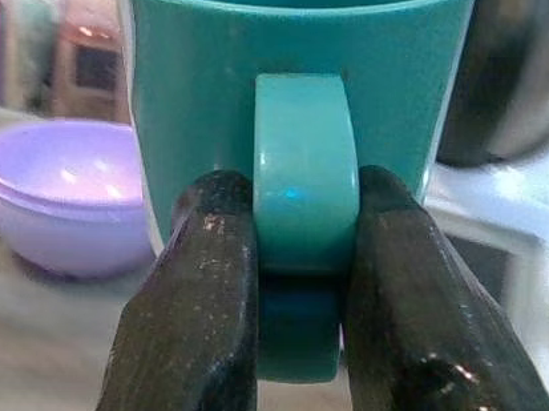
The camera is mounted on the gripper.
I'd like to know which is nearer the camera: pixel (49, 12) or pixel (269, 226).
pixel (269, 226)
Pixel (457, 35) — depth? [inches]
4.2
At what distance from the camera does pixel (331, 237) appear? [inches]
3.0
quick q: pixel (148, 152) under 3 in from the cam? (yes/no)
no
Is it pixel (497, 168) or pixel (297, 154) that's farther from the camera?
pixel (497, 168)
